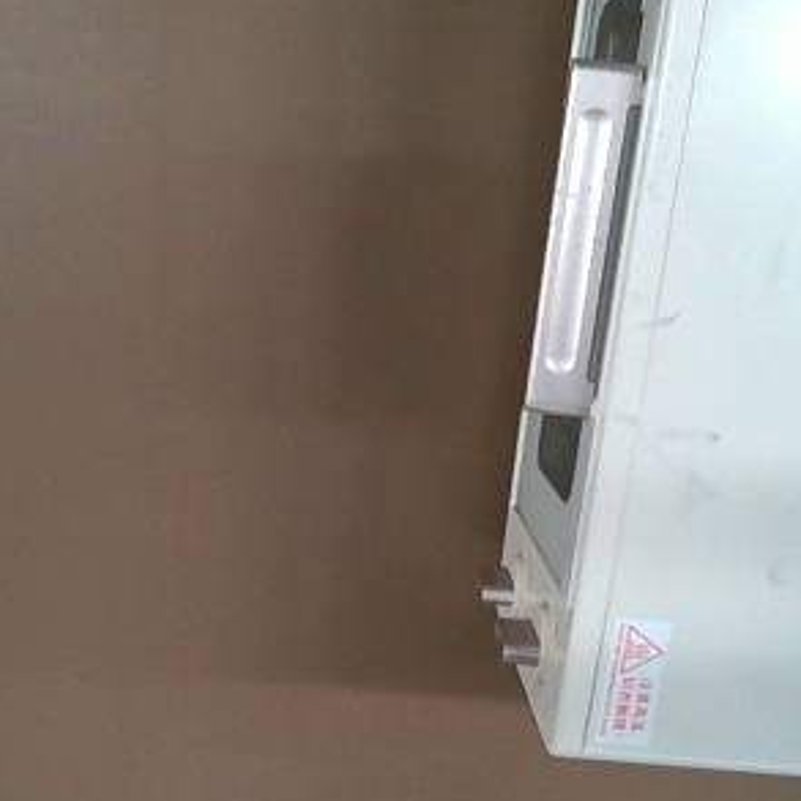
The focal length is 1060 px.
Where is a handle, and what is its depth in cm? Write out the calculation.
Location: (605, 94)
Edge pixels: (560, 415), (610, 63)
Apparent size = sqrt((610 - 560)^2 + (415 - 63)^2) = 356 px
Physical size: about 13.3 cm
Distance from the camera = focal length * physical size / apparent size = 1060 * 13.3 / 356 = 39.6 cm
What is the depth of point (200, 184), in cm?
57.3
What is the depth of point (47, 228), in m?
0.576
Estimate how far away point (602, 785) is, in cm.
67.2
